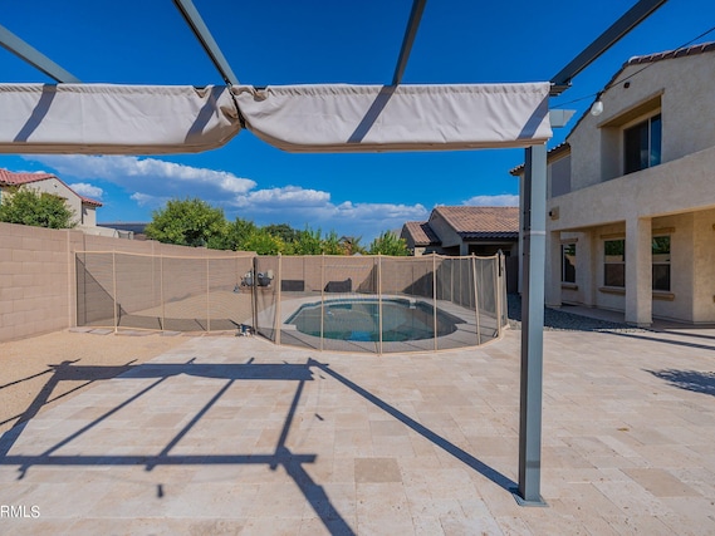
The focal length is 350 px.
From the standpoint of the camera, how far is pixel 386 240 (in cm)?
2058

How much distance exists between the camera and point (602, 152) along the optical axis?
11.1 meters

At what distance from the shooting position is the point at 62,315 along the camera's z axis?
28.0 ft

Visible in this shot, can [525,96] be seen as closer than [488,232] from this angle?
Yes

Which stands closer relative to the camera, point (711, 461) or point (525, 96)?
point (525, 96)

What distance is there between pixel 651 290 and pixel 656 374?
18.3 ft

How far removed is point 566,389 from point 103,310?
1096 cm

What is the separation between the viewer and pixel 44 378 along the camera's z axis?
507cm

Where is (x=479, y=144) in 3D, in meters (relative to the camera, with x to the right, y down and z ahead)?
(0.80, -0.81, 2.28)

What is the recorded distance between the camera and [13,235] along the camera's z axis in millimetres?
7250

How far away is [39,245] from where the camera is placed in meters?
7.97

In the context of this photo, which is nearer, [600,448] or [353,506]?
[353,506]

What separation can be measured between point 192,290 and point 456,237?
44.4ft

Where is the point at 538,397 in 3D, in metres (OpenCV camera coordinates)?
(1.25, 0.90, 2.42)

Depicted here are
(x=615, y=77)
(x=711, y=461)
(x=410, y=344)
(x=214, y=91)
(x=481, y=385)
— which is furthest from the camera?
(x=615, y=77)

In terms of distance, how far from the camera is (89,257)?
9.06 metres

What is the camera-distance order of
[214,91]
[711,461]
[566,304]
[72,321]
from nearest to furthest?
[214,91]
[711,461]
[72,321]
[566,304]

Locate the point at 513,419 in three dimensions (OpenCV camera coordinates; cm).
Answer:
(170, 167, 381)

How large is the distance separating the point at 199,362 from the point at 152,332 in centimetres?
356

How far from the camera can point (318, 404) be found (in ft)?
13.7

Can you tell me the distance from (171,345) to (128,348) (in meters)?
0.78

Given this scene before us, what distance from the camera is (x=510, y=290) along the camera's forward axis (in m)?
18.1

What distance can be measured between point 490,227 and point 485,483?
18.4m
